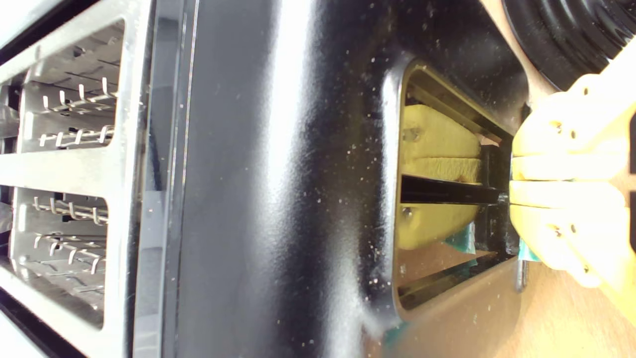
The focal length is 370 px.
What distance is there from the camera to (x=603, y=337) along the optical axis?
238 mm
